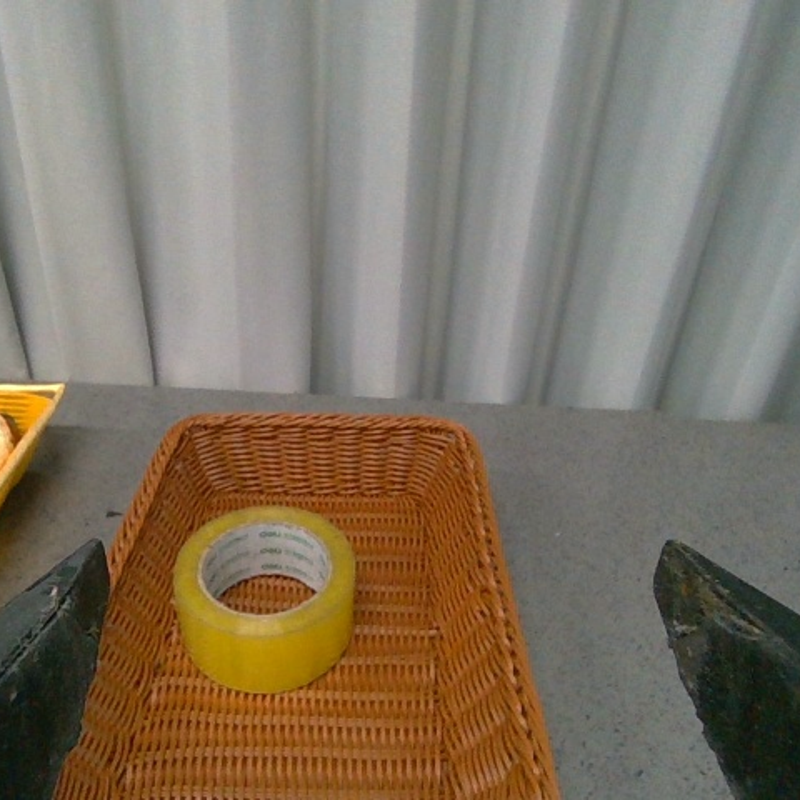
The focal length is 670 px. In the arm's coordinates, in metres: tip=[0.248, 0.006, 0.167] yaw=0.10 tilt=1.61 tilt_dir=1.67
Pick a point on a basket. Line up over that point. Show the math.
Basket: at (447, 500)
Where the gripper would land: below the picture
Gap right in the picture: about 0.082 m
Gap up in the picture: about 0.324 m
Picture right, in the arm's axes = (cos(yaw), sin(yaw)) = (cos(0.10), sin(0.10)) = (0.995, 0.100)
Picture up, in the arm's axes = (-sin(yaw), cos(yaw)) = (-0.100, 0.995)
Move = gap right * picture right + gap up * picture up = 0.082 * (0.995, 0.100) + 0.324 * (-0.100, 0.995) = (0.049, 0.331) m
New position = tip + move = (0.248, 0.006) + (0.049, 0.331) = (0.297, 0.337) m
Length of the move = sqrt(0.049^2 + 0.331^2) = 0.335 m
Lined up before the move (within 0.02 m)? 0.335 >= 0.02, so no
